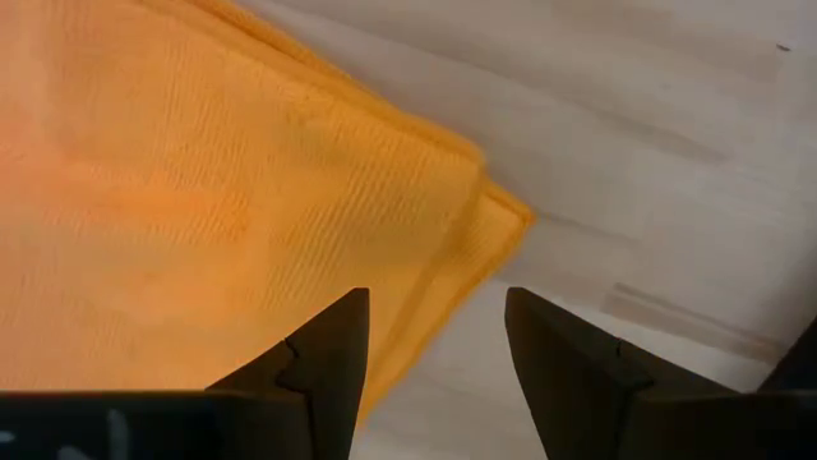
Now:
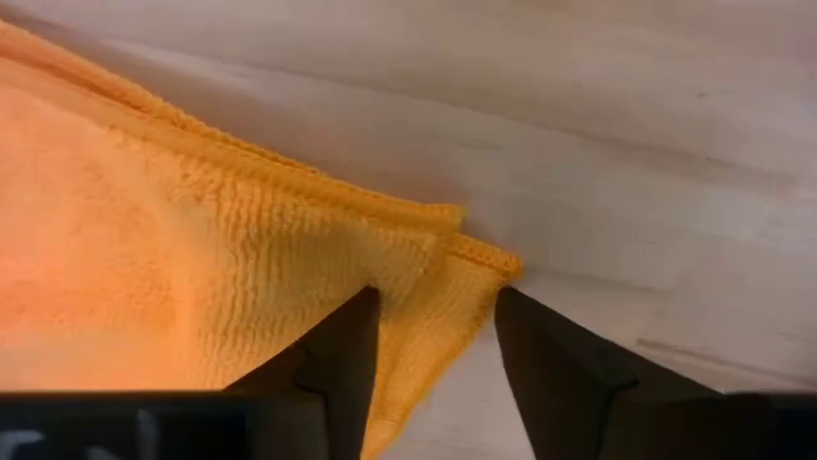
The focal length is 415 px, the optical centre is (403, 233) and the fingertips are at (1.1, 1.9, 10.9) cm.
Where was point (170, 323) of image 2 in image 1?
[250, 244]
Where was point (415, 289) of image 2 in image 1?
[451, 227]
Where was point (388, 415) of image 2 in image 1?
[407, 340]
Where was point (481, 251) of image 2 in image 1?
[505, 198]
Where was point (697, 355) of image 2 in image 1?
[666, 304]
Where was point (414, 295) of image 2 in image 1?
[449, 233]
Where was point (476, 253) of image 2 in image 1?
[502, 199]
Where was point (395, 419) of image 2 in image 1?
[412, 346]
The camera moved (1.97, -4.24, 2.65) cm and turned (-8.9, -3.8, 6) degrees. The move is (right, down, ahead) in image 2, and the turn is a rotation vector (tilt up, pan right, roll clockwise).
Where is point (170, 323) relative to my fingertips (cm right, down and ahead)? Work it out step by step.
In image 1: (250, 244)
Lens distortion: small
Corrected for the turn = (250, 244) rotated by (8.9, 3.8, -6) degrees = (278, 194)
Shift in y = 194 - 323 = -129 px
Pixels from centre = 194 - 233 = -39 px
Depth = (focal length × move down - pixels from centre × move ahead) / shift = (415 × (-4.24) - (-39) × 2.65) / (-129) = (-1759.6 - (-103.35)) / (-129) = -1656.25 / (-129) = 12.8 cm
Right of the camera = (x - centre x) × depth / focal length = (170 - 403) × 12.8 / 415 = -7.2 cm
Down from the camera = (y - centre y) × depth / focal length = (323 - 233) × 12.8 / 415 = 2.8 cm
From the fingertips = (right, down, depth) - fingertips = (-7.2, 2.8, 12.8) - (1.1, 1.9, 10.9) = (-8.3, 0.9, 1.9) cm
Between the fingers? no
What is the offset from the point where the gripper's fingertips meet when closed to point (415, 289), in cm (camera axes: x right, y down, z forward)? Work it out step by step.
In image 1: (451, 227)
Lens distortion: small
Corrected for the turn = (451, 227) rotated by (8.9, 3.8, -6) degrees = (476, 155)
Shift in y = 155 - 289 = -134 px
Pixels from centre = 155 - 233 = -78 px
Depth = (focal length × move down - pixels from centre × move ahead) / shift = (415 × (-4.24) - (-78) × 2.65) / (-134) = (-1759.6 - (-206.7)) / (-134) = -1552.9 / (-134) = 11.6 cm
Right of the camera = (x - centre x) × depth / focal length = (415 - 403) × 11.6 / 415 = 0.3 cm
Down from the camera = (y - centre y) × depth / focal length = (289 - 233) × 11.6 / 415 = 1.6 cm
From the fingertips = (right, down, depth) - fingertips = (0.3, 1.6, 11.6) - (1.1, 1.9, 10.9) = (-0.8, -0.3, 0.7) cm
Between the fingers? maybe
